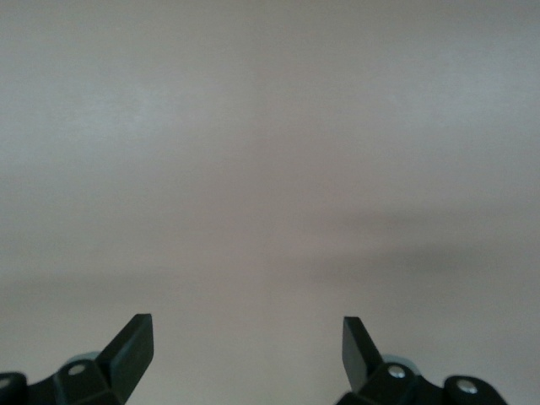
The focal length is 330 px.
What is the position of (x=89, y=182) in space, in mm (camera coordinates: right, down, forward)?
(-287, -33, 508)

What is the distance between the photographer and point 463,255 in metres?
0.534

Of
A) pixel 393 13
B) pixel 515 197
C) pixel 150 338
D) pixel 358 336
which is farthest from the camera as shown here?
pixel 515 197

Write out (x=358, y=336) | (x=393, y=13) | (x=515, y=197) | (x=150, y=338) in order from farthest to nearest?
(x=515, y=197)
(x=393, y=13)
(x=150, y=338)
(x=358, y=336)

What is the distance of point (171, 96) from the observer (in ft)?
1.597

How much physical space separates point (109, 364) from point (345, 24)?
0.509m

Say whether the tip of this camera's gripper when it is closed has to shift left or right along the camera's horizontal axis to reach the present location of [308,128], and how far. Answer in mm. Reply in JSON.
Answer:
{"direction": "right", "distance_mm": 66}

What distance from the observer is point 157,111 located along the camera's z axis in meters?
0.490

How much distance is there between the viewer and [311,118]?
496 millimetres

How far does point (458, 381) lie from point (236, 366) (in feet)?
1.751

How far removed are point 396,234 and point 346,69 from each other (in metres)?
0.270

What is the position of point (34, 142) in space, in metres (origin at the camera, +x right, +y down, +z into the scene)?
(-0.365, -0.095, 0.496)

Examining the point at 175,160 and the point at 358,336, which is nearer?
the point at 358,336

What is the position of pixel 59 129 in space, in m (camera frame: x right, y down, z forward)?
(-0.325, -0.113, 0.494)

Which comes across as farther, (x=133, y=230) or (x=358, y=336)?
(x=133, y=230)

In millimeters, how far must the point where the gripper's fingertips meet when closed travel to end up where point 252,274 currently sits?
377

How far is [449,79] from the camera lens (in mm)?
489

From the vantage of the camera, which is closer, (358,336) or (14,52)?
(358,336)

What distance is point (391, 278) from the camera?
540mm

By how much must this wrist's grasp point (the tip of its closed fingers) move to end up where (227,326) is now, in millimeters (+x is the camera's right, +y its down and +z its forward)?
(-65, 147, 388)

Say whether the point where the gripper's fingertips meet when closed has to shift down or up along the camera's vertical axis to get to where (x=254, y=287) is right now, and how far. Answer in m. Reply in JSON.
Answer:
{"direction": "down", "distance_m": 0.078}

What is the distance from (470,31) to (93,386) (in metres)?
0.601

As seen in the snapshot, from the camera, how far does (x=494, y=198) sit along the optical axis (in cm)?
51.9

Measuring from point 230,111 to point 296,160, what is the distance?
4.89 inches

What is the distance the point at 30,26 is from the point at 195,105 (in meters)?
0.259

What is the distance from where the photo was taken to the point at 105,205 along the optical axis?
51.4 cm

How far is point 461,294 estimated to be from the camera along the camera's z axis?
0.545 metres
